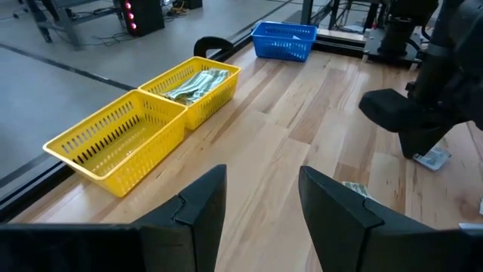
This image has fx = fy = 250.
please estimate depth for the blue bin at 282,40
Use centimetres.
The camera is 58.4 cm from the blue bin at 282,40.
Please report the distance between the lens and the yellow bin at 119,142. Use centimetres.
Its depth is about 38.0 cm.
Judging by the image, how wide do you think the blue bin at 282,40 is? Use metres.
The blue bin at 282,40: about 0.141 m.
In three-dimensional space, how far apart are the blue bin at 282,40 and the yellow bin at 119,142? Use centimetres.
I'd say 42.7 cm.
